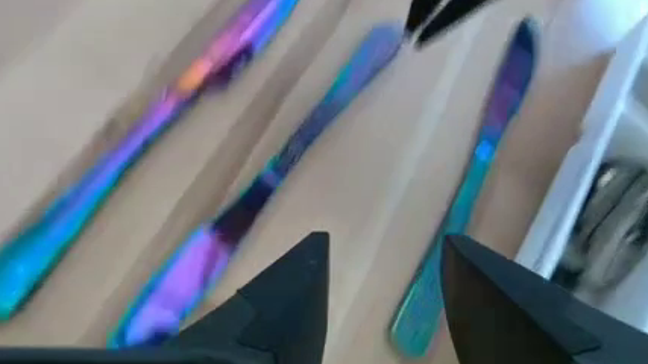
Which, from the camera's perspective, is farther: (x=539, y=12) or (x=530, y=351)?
(x=539, y=12)

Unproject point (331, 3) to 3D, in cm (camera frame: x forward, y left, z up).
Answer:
(26.7, -0.4, 9.8)

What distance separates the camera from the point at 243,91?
230 millimetres

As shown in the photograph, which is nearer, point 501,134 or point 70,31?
point 70,31

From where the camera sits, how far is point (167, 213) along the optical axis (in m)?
0.199

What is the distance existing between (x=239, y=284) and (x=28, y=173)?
0.297 feet

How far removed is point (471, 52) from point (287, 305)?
0.257 m

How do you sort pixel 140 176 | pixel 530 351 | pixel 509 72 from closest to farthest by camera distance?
pixel 530 351 < pixel 140 176 < pixel 509 72

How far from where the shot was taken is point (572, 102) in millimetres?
307

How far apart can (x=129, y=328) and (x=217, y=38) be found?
13.5 centimetres

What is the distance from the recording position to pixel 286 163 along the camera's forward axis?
0.225 m

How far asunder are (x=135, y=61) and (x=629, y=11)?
35.8 cm

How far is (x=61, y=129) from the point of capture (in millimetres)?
195

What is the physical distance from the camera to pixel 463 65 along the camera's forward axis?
285 millimetres

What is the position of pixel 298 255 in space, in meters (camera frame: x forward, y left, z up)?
(0.092, 0.005, -0.014)

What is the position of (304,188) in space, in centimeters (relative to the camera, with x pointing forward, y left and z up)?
(22.3, 0.9, -0.3)

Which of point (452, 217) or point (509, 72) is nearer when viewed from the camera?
point (452, 217)

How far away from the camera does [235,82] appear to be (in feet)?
0.754

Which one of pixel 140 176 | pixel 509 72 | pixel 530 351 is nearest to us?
pixel 530 351

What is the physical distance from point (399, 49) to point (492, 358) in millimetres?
220

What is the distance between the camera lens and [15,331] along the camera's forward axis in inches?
6.57

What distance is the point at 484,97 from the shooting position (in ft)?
0.926

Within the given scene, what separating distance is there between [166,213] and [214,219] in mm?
19
